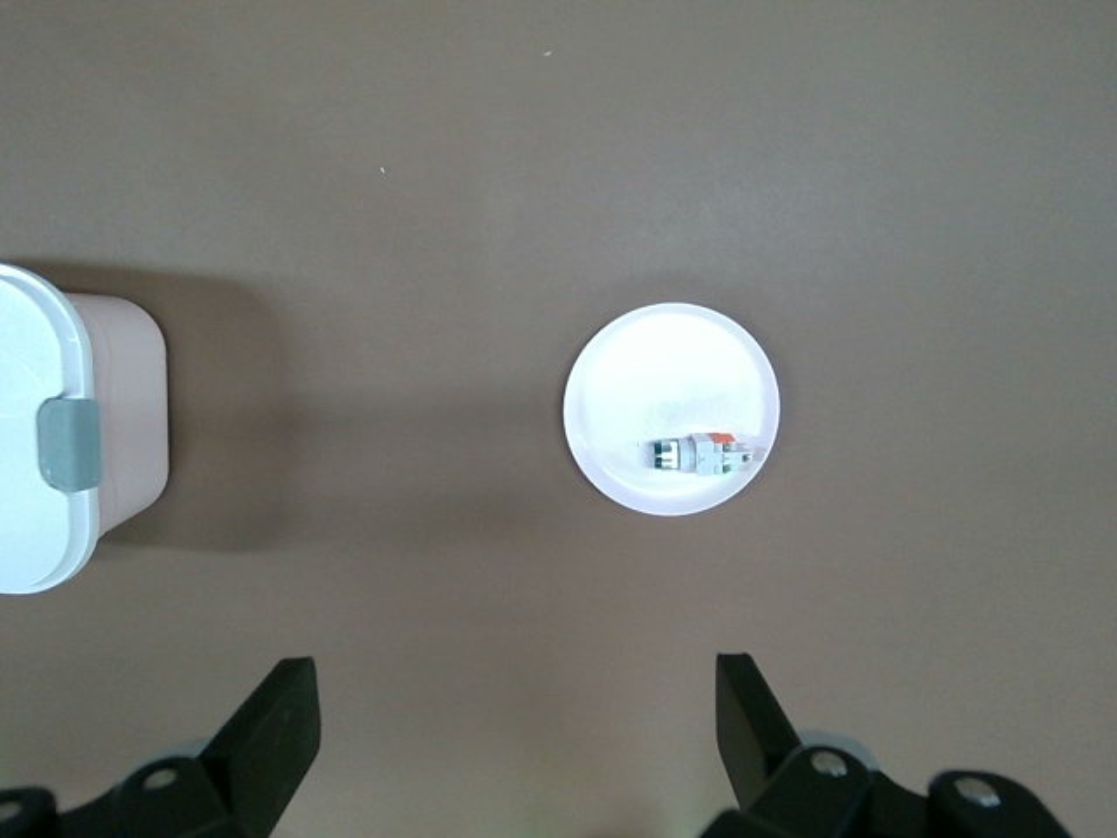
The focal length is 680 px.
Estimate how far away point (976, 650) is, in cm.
61.9
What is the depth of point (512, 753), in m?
0.66
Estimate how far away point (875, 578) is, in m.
0.61
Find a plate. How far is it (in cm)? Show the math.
Position in the image: (672, 370)
Edge pixels: (564, 408), (779, 408)
Apparent size = 779 - 564 = 215 px
Real size ~ 18.3 cm
Depth = focal length * real size / apparent size = 680 * 18.3 / 215 = 57.9 cm
